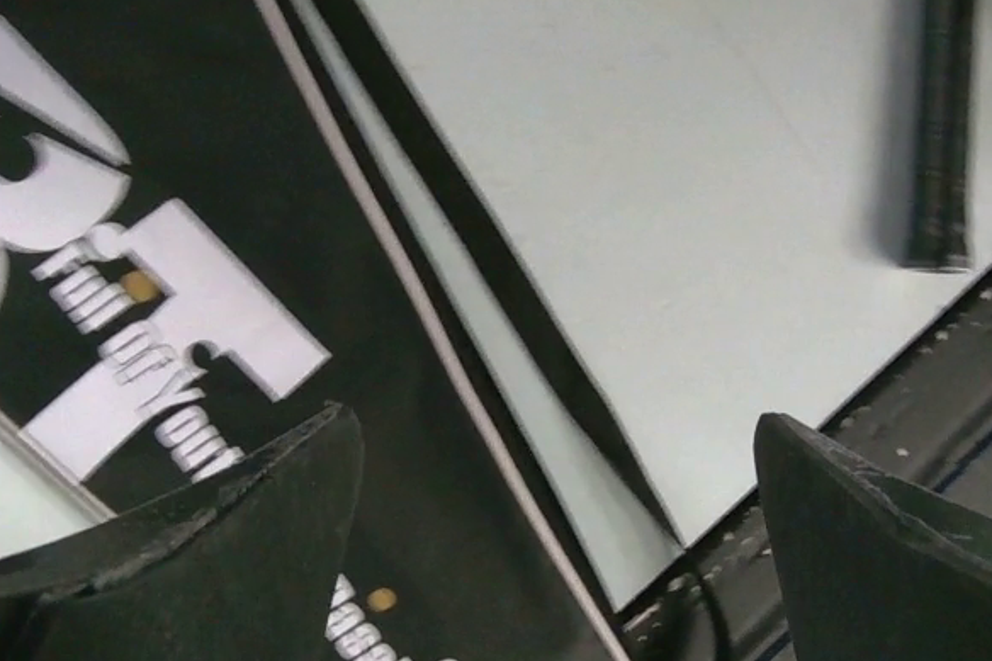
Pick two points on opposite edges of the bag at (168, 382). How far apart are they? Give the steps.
Real size ≈ 16.2 cm
Opposite edges: (33, 455), (417, 250)
Apparent size = √((417 - 33)² + (455 - 250)²) = 435 px
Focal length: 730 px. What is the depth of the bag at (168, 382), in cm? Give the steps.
Distance = focal length × real size / apparent size = 730 × 16.2 / 435 = 27.2 cm
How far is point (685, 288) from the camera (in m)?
0.336
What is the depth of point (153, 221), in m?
0.271
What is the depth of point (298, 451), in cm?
11.6
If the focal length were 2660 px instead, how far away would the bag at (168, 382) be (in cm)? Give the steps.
Distance = focal length × real size / apparent size = 2660 × 16.2 / 435 = 99.1 cm
